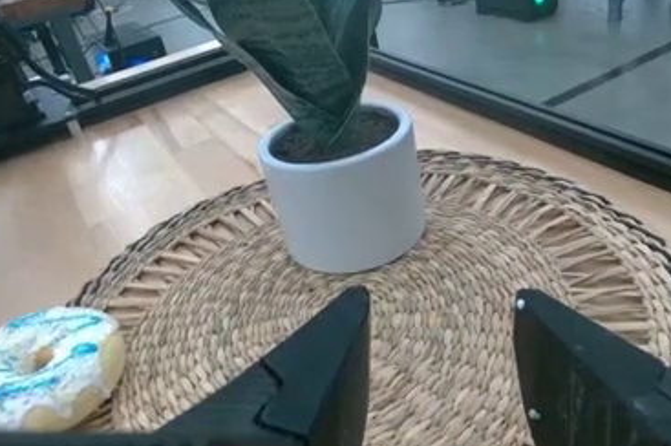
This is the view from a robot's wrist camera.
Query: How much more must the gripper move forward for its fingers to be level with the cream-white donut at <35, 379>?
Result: Something like 14.9cm.
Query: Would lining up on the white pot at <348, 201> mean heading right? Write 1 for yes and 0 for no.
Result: 0
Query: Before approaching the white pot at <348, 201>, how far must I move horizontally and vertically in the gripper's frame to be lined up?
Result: Move 3.3cm to the left and 4.9cm down.
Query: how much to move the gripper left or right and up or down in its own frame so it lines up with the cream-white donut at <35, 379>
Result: It's 18.5cm to the left and 11.6cm down.
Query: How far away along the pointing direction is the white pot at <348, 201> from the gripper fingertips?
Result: Looks like 22.7cm.
